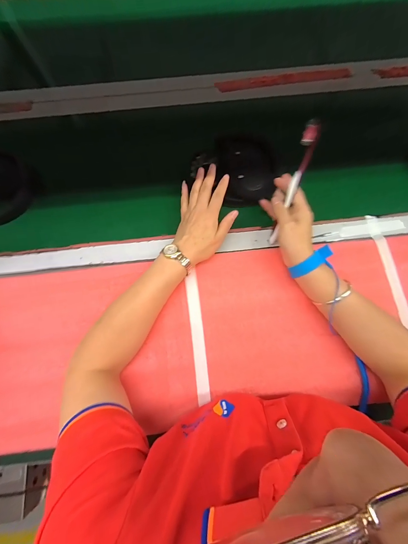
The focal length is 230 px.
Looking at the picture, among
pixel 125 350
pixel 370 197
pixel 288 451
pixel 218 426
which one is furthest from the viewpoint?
pixel 370 197

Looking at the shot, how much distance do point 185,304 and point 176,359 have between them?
0.293 feet

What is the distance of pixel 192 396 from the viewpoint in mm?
362

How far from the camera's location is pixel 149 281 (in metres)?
0.354

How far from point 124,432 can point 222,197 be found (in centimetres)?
34.4

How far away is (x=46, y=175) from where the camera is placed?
47.3 centimetres

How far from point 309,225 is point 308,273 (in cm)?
7.3

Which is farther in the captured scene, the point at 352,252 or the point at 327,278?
the point at 352,252

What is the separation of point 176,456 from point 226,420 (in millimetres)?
68

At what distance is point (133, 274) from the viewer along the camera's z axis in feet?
1.354

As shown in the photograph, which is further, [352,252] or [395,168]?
[395,168]

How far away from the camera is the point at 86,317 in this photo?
15.64 inches

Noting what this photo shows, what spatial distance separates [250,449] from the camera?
0.230 metres

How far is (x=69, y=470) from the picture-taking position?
21.6 centimetres

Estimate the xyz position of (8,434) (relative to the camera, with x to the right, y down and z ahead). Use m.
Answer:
(-0.300, 0.249, 0.358)

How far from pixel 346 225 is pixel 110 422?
48.5 centimetres

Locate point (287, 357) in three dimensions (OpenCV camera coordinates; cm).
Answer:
(13.4, 13.8, 37.7)

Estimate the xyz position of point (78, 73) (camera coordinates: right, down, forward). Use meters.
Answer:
(-0.448, -0.709, 0.833)

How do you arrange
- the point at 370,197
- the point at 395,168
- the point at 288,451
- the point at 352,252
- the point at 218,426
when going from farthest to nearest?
1. the point at 370,197
2. the point at 395,168
3. the point at 352,252
4. the point at 218,426
5. the point at 288,451

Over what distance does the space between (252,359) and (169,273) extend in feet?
0.628

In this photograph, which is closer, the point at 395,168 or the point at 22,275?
the point at 22,275

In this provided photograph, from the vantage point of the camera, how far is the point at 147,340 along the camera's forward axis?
14.96 inches

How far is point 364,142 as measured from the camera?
0.501 m
